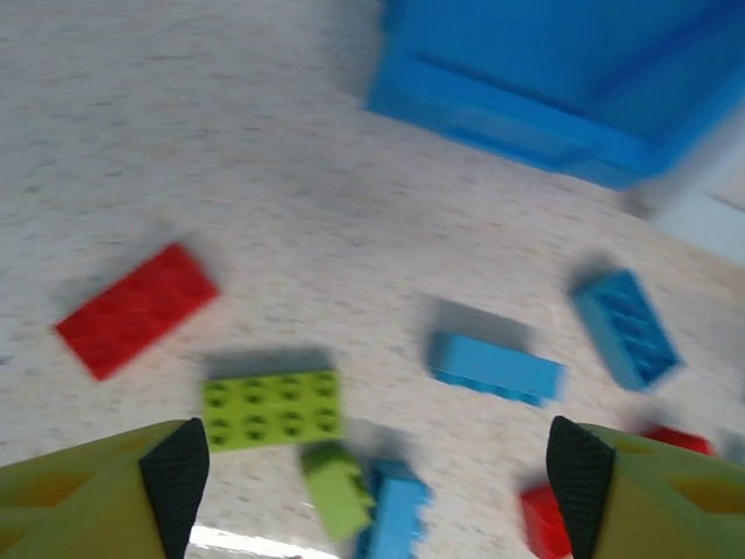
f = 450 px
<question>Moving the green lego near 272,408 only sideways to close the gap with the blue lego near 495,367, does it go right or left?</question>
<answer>right</answer>
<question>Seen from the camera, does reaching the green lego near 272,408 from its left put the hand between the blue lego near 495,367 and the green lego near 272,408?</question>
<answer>no</answer>
